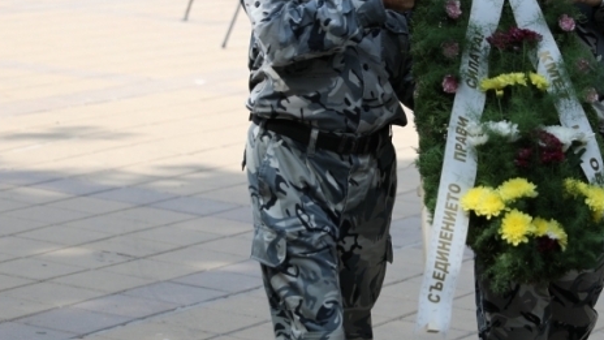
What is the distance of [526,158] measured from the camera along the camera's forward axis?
445cm

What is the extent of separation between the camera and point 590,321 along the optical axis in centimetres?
490

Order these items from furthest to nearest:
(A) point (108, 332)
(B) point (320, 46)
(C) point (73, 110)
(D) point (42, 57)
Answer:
(D) point (42, 57) → (C) point (73, 110) → (A) point (108, 332) → (B) point (320, 46)

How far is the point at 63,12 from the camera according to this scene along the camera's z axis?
53.3 feet

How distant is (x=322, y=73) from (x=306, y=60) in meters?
0.05

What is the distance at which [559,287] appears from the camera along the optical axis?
4.83 metres

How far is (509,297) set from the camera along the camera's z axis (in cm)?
460

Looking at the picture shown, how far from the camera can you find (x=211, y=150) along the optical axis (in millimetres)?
10502

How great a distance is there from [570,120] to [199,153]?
19.8 feet

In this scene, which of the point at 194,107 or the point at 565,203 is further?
the point at 194,107

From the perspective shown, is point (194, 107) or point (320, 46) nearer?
point (320, 46)

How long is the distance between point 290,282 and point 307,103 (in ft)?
1.50

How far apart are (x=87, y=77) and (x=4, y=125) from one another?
6.20ft

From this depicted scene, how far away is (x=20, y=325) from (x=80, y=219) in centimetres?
183

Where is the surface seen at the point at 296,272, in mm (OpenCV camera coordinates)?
(-15, 263, 4609)

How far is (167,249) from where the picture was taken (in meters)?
8.26

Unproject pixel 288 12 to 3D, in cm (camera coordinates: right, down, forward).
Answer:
(-3, -39, 447)

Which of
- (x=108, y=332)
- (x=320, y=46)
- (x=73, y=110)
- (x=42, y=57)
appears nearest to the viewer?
(x=320, y=46)

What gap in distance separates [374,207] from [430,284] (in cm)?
30

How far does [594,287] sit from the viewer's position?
4819mm

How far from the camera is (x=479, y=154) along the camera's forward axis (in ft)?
14.8

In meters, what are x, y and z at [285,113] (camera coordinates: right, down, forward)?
(-0.04, -0.14, 4.62)

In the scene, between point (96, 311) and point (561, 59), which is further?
point (96, 311)
